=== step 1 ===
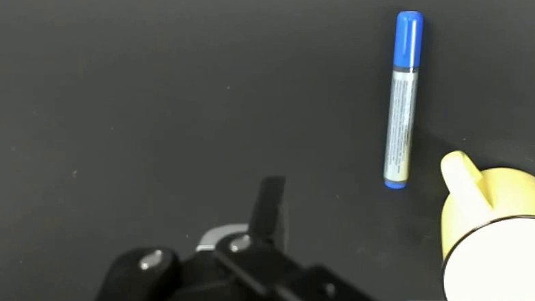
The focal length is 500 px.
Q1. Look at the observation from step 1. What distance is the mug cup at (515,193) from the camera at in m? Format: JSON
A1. {"result_m": 0.310}

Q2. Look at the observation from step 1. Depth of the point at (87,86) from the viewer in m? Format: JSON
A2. {"result_m": 0.425}

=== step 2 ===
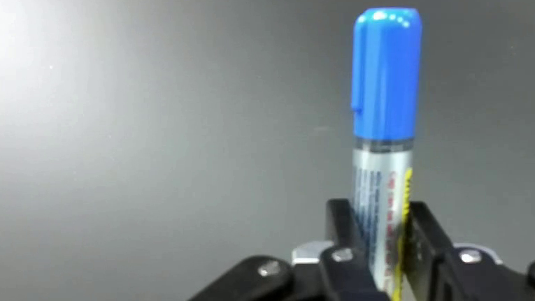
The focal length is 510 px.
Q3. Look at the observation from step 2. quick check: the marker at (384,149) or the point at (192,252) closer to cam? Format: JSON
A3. {"result": "marker at (384,149)"}

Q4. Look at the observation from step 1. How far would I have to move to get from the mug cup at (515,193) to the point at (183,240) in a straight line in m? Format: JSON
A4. {"result_m": 0.281}

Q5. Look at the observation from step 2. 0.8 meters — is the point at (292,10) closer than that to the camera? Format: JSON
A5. {"result": true}

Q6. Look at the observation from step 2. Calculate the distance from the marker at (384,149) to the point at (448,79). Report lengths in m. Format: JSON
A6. {"result_m": 0.225}

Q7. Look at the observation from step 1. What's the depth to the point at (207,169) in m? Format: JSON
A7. {"result_m": 0.424}

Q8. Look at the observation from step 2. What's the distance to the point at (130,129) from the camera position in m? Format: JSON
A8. {"result_m": 0.324}

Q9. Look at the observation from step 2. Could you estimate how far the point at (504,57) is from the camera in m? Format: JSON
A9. {"result_m": 0.355}

